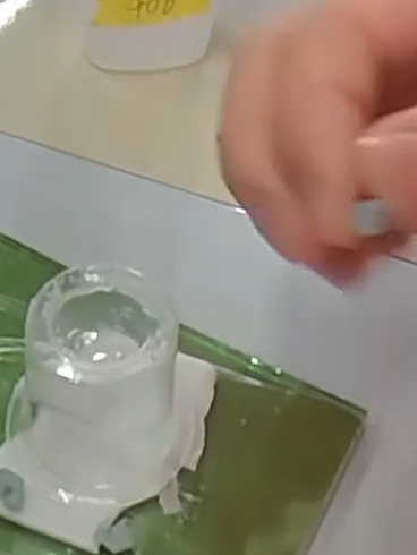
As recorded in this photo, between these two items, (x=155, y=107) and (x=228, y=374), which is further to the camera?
(x=155, y=107)

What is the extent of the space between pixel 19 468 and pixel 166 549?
32 millimetres

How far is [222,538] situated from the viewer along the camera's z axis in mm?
168

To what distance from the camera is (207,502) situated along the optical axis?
0.562 ft

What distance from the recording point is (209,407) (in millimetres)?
185

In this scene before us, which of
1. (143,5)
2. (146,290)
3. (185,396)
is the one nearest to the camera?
(146,290)

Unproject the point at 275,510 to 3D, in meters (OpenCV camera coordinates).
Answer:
(0.013, 0.046, 0.172)

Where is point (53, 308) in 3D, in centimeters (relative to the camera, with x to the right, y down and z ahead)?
(-2.9, 0.6, 15.4)

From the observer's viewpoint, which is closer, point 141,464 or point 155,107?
point 141,464

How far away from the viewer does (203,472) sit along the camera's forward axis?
0.575ft

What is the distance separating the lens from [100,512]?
0.543 feet

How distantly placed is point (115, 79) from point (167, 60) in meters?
0.019

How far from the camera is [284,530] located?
6.70 inches

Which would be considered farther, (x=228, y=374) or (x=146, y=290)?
(x=228, y=374)

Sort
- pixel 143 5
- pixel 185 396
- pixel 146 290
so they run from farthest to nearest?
pixel 143 5, pixel 185 396, pixel 146 290

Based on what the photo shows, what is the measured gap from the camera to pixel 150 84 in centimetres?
26.4

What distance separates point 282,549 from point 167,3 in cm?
16.1

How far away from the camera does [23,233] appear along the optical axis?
0.225 metres

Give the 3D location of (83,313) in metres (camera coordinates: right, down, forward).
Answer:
(-0.023, 0.006, 0.154)

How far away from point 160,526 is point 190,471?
1.3cm

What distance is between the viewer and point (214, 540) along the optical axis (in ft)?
0.550
